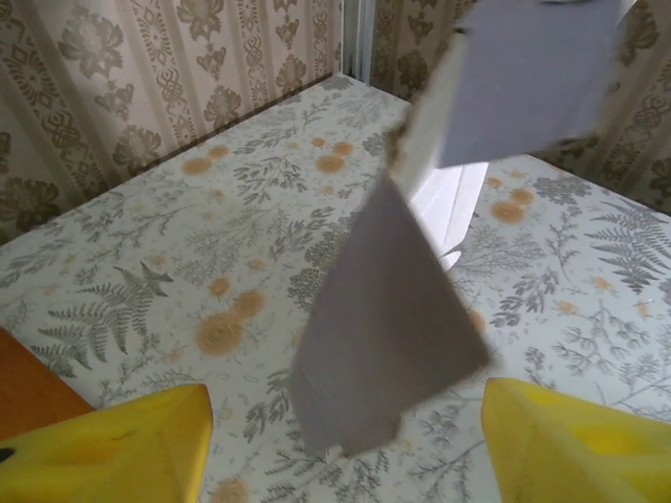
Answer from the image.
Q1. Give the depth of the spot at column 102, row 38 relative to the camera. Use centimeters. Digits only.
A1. 44.2

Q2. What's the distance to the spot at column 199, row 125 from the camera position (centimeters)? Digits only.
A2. 59.3

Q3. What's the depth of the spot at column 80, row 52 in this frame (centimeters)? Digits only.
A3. 43.2

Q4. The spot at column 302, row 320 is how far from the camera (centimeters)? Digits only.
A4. 40.0

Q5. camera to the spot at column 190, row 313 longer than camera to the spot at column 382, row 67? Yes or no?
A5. no

